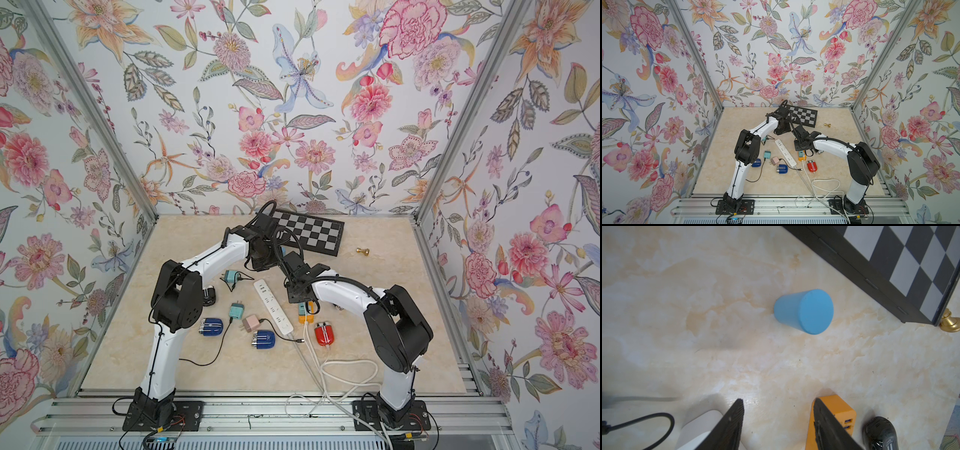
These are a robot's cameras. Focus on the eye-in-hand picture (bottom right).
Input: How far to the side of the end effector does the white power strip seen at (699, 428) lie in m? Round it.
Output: Left: 0.07 m.
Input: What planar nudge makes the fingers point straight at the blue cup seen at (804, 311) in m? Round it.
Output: Right: 0.02 m, up: 0.06 m.
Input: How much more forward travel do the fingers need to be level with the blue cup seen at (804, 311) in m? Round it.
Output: ~0.02 m.
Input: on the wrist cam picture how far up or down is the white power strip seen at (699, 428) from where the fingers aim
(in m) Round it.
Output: Down: 0.04 m.
